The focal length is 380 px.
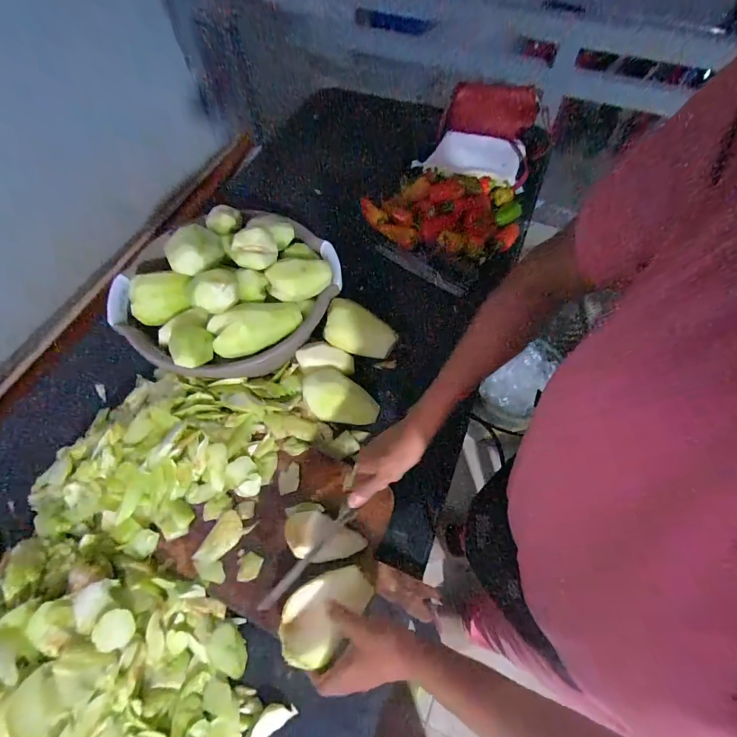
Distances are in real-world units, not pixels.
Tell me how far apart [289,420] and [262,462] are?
81 millimetres

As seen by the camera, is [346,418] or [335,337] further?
[335,337]

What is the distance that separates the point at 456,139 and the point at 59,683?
126.6 cm

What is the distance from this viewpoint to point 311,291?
642 mm

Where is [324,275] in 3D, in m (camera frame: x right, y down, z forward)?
(-0.073, -0.156, 0.639)

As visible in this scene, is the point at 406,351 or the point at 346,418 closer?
the point at 346,418

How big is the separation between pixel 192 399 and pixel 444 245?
60.2 centimetres

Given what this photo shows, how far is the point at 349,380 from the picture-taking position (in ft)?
2.130

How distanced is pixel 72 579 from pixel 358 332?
1.767ft

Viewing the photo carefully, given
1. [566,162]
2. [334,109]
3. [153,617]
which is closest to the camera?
[334,109]

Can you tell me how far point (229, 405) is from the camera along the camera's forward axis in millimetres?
626

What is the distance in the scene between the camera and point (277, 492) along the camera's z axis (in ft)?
1.903

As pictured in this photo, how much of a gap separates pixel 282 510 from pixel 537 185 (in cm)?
92.9

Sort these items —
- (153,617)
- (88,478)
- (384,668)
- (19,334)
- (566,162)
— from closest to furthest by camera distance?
(384,668) < (153,617) < (88,478) < (566,162) < (19,334)

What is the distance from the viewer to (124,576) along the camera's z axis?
516mm

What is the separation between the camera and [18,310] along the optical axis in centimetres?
121.5

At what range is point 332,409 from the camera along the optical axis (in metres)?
0.607

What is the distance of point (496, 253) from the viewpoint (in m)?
0.869

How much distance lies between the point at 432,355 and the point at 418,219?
0.334m

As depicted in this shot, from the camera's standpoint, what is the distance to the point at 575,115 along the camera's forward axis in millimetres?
1007

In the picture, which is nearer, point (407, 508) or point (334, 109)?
point (334, 109)

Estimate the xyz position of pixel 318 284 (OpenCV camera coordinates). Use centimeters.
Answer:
(-8.4, -14.0, 64.1)

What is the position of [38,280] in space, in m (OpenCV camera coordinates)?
(-1.015, -0.270, 1.174)
